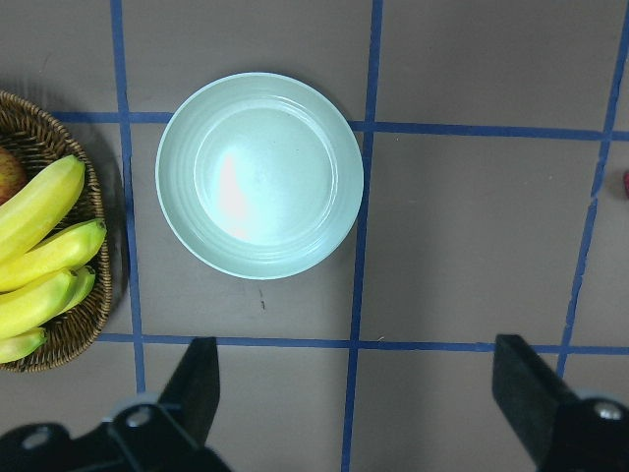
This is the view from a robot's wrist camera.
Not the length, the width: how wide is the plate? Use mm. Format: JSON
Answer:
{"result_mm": 197}
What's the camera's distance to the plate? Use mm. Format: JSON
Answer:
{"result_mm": 453}
